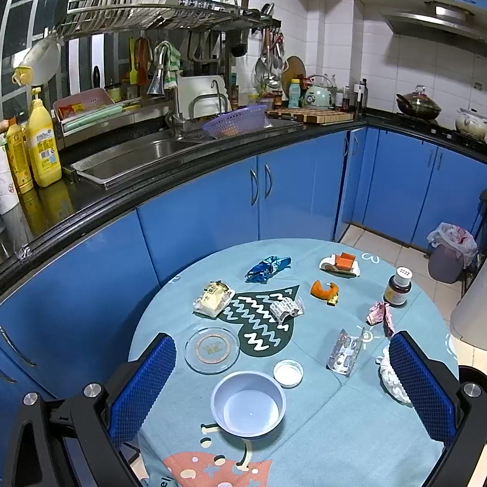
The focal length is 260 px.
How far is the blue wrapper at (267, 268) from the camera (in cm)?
50.8
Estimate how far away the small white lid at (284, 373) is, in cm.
36.4
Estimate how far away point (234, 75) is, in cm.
101.1
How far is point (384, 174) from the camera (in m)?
1.50
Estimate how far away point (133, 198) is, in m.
0.41
